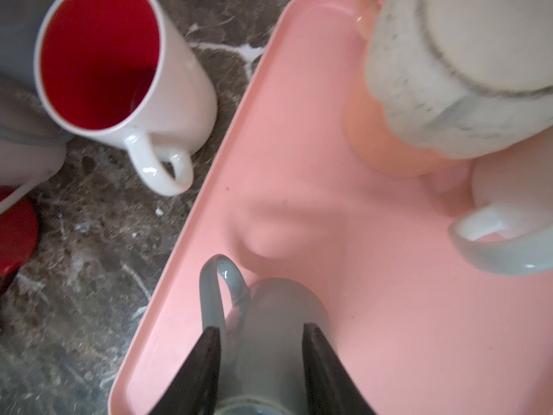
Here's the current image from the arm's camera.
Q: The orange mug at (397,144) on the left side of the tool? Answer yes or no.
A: No
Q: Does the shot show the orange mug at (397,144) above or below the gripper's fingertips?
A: Above
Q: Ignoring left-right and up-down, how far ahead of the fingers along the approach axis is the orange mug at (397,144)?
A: About 2.3 inches
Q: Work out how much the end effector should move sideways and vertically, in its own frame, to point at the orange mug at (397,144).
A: Right: 2.8 inches; up: 2.4 inches
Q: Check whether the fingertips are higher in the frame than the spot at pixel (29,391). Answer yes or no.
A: Yes
